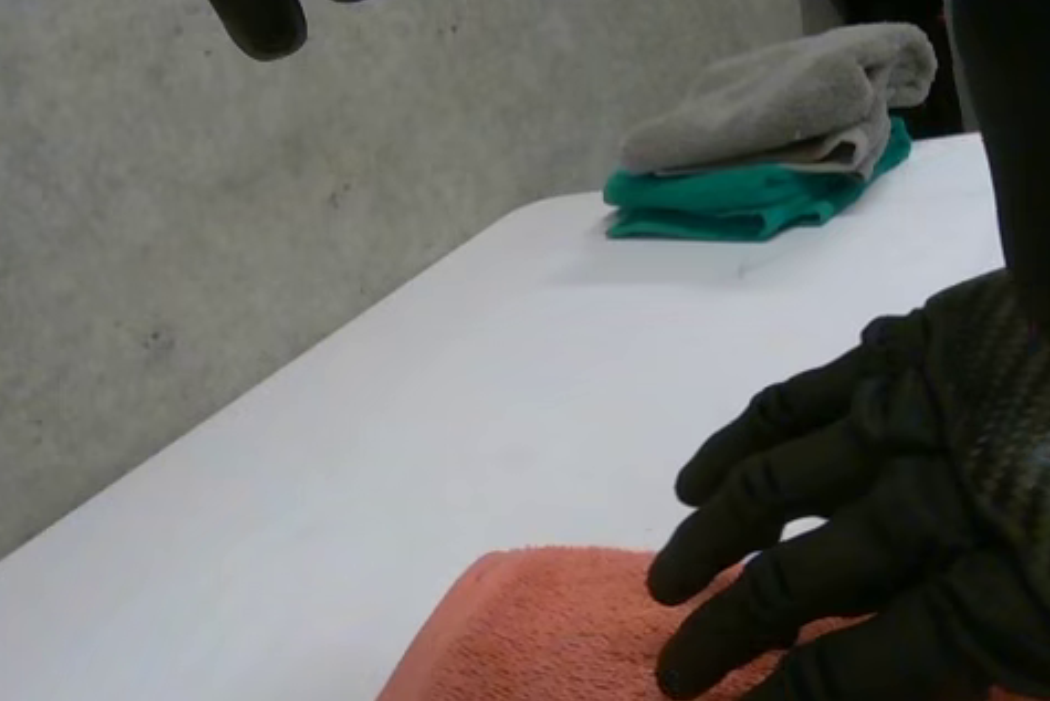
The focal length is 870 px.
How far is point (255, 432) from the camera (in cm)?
62.3
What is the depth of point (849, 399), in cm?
20.6
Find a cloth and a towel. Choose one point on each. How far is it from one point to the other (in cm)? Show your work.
Cloth: pixel (752, 202), depth ≈ 61.9 cm
Towel: pixel (812, 100), depth ≈ 59.5 cm
Gap across the image ≈ 7.8 cm
Depth gap = 61.9 − 59.5 = 2.4 cm
Straight-line distance = √(gap across the image² + depth gap²) = √(7.8² + 2.4²) = 8.2 cm
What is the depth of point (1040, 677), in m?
0.151
